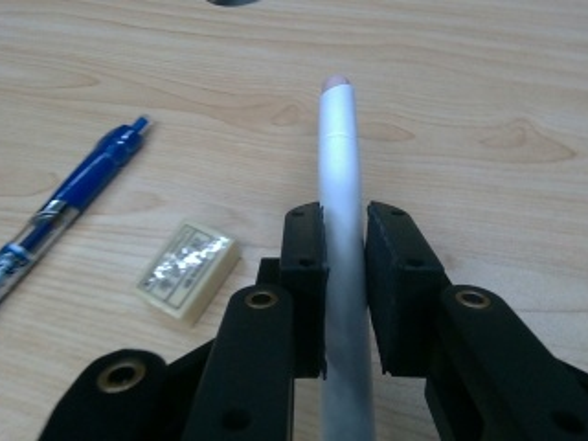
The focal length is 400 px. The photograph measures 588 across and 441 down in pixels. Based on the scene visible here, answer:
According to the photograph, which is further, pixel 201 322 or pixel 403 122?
pixel 403 122

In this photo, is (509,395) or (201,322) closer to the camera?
(509,395)

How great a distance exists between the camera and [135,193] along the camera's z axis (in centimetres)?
17.0

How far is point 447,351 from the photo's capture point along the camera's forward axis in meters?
0.066

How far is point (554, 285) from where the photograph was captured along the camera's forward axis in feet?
0.444

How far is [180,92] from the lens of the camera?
20.2 cm

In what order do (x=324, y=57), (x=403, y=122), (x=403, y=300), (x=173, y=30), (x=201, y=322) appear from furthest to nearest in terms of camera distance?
(x=173, y=30), (x=324, y=57), (x=403, y=122), (x=201, y=322), (x=403, y=300)

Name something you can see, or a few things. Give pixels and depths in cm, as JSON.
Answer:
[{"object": "blue pen", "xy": [26, 252], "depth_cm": 14.9}, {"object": "small pale eraser", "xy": [188, 269], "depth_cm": 13.5}, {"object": "slim white stick", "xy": [339, 157], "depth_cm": 12.2}]

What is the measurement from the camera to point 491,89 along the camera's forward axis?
187 mm

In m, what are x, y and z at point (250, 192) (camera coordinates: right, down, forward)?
(-0.018, -0.012, 0.166)

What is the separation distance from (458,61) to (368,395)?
0.177m

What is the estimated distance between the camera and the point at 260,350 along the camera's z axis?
0.197 ft

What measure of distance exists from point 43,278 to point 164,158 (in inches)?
2.65

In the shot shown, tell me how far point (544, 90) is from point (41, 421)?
0.240 meters

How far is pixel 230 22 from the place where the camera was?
231mm

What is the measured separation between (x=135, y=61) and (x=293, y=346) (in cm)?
20.6

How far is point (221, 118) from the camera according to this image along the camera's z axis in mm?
190

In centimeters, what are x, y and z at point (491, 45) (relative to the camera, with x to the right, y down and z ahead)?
(10.3, -9.1, 20.4)
